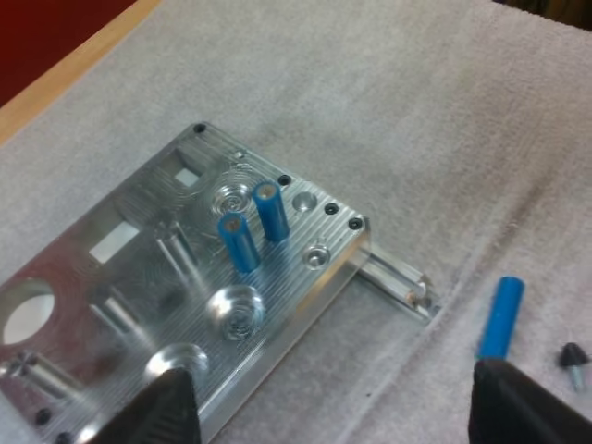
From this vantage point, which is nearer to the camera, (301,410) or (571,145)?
(301,410)

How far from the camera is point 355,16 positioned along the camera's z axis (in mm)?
611

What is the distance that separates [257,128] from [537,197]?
25.7cm

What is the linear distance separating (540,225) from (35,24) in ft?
1.803

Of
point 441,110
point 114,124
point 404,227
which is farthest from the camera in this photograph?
point 114,124

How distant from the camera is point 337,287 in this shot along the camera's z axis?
1.316 ft

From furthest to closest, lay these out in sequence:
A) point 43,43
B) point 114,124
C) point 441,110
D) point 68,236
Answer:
1. point 43,43
2. point 114,124
3. point 441,110
4. point 68,236

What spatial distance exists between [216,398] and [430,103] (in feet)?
1.098

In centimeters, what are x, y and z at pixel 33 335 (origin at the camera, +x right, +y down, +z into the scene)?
(-18.3, 6.9, 37.9)

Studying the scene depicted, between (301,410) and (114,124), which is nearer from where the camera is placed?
(301,410)

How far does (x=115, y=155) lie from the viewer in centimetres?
54.2

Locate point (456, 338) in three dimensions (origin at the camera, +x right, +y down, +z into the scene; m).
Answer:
(0.106, 0.075, 0.403)

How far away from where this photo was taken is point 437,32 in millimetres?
579

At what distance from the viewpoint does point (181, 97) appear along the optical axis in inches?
22.67

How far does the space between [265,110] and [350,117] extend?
0.084 m

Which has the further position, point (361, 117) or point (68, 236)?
point (361, 117)

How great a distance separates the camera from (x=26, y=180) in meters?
0.538

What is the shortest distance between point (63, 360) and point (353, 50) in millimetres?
401

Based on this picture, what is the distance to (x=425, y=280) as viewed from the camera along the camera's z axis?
1.343 ft

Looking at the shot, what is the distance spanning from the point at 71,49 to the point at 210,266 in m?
0.400

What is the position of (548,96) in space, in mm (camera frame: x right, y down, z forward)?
(217, -123, 514)

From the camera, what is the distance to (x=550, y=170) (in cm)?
47.0

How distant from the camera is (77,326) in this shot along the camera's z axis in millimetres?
379
